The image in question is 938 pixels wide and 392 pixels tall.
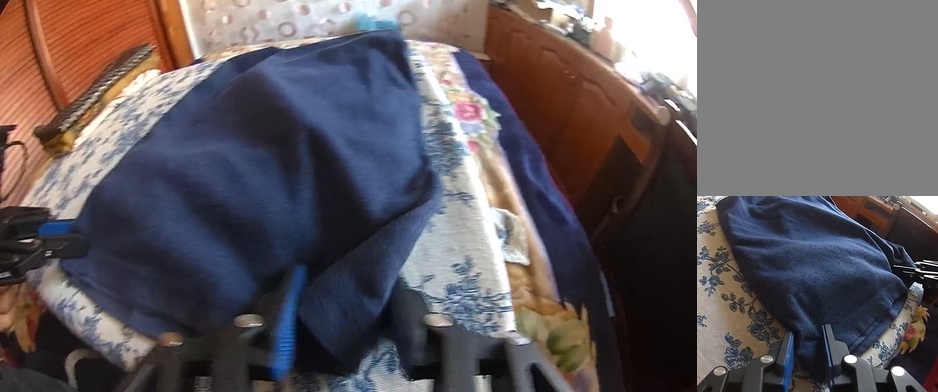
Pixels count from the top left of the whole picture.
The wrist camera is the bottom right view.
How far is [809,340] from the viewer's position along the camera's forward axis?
115 mm

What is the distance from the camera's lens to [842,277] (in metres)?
0.154

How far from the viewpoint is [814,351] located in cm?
11.1

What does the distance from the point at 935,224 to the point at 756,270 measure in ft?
5.333

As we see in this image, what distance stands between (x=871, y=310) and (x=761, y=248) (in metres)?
0.139

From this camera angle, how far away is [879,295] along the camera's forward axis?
0.576 ft

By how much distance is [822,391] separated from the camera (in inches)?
4.06

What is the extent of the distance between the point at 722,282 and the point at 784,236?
95 mm

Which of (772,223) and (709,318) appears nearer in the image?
(709,318)

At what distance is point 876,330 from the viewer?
0.514ft

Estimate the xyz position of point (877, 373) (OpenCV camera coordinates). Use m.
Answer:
(0.032, 0.042, 0.070)

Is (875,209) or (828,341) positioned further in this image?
(875,209)

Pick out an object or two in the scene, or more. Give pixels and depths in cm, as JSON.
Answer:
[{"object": "navy blue garment", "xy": [806, 252], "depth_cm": 16.1}]

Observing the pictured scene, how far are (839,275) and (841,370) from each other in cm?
9.9

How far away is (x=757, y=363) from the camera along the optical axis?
71 mm

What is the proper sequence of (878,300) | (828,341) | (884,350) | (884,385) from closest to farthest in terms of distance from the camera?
1. (884,385)
2. (828,341)
3. (884,350)
4. (878,300)

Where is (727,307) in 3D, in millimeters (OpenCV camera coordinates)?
(-79, 12, 122)

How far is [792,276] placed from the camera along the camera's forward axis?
13.8cm
